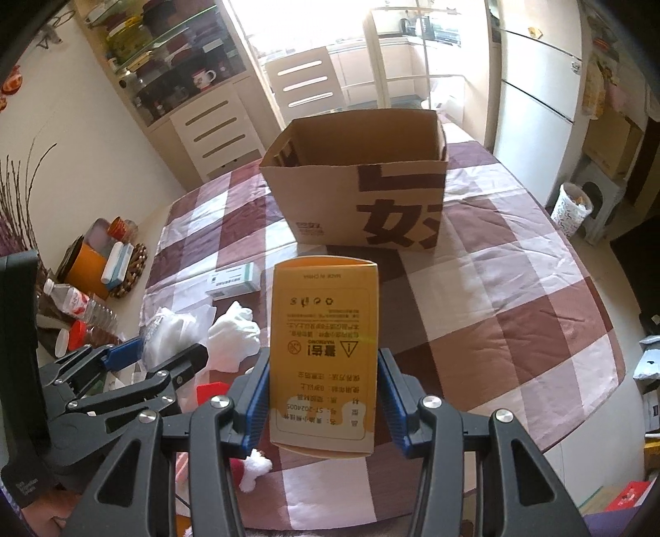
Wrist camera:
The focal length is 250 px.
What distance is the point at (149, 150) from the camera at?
968 mm
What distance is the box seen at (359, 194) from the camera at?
281 mm
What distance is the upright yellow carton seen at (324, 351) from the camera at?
97 mm
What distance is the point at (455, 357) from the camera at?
279 mm
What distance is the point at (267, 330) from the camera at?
364 mm
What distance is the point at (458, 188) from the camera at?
405 mm
